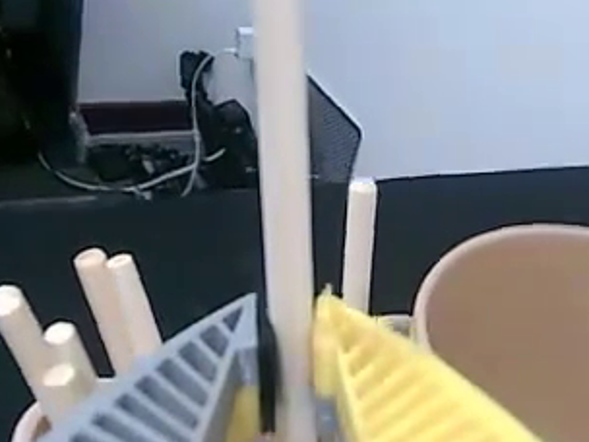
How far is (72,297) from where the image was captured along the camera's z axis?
0.389 meters

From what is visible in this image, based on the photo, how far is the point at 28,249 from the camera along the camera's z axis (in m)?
0.408

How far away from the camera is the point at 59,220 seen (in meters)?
0.426

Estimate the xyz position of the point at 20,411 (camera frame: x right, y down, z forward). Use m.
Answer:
(-0.102, 0.071, 0.341)

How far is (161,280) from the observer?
407 millimetres

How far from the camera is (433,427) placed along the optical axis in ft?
0.328

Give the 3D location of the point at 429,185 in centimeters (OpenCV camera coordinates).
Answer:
(7.8, -2.1, 50.6)

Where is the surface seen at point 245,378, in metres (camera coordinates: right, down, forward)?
(-0.006, 0.020, 0.116)

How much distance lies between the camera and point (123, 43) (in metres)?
1.566

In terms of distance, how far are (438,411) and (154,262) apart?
323 millimetres

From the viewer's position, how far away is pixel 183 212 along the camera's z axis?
448mm

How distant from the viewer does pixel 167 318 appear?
0.389 m

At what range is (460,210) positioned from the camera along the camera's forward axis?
19.35 inches
